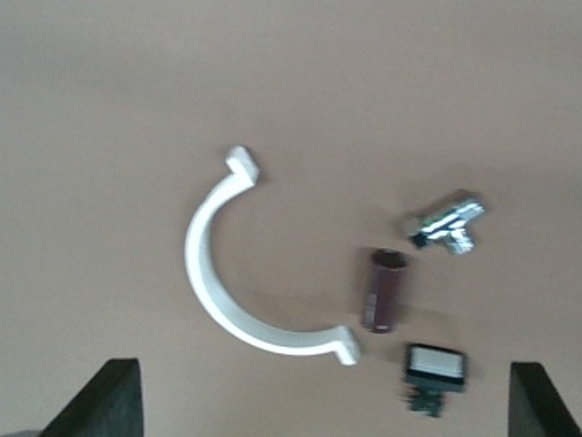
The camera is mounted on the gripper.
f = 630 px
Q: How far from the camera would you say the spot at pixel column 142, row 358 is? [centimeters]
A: Measured from the camera, the spot at pixel column 142, row 358 is 59.9 centimeters away.
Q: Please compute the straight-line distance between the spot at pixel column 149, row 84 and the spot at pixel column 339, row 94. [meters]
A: A string stretched from the spot at pixel column 149, row 84 to the spot at pixel column 339, row 94 would measure 0.148 meters.
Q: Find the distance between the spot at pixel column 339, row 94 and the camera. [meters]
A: The spot at pixel column 339, row 94 lies at roughly 0.458 meters from the camera.
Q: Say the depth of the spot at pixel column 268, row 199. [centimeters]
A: The range from the camera to the spot at pixel column 268, row 199 is 50.6 centimeters.
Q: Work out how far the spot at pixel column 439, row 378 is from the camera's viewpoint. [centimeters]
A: The estimated depth of the spot at pixel column 439, row 378 from the camera is 50.3 centimeters.
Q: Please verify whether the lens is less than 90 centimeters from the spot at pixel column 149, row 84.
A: yes
